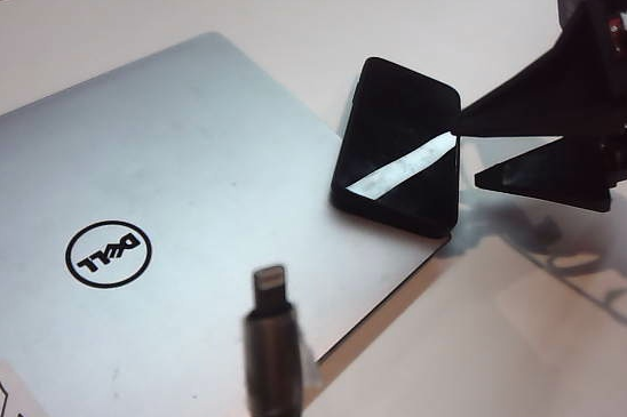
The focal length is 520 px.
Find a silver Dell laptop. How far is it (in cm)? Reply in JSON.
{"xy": [127, 198], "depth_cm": 28.6}
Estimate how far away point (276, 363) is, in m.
0.081
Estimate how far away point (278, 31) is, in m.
0.422
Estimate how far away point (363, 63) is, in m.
0.422
